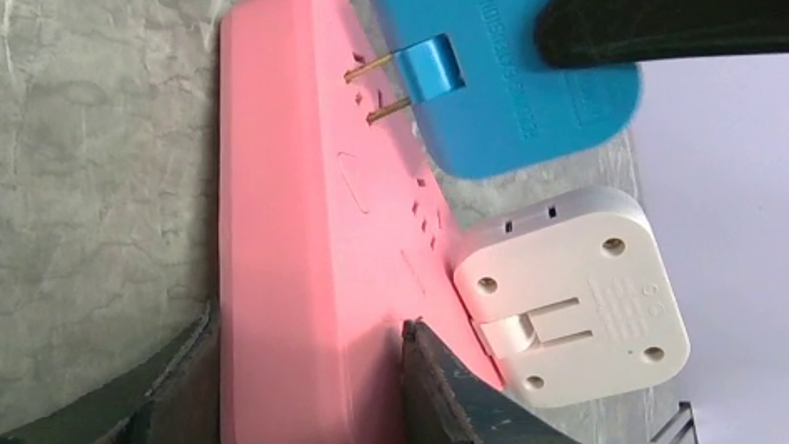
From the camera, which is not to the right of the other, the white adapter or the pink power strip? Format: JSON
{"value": "the pink power strip"}
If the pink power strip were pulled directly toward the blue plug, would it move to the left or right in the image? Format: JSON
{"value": "right"}
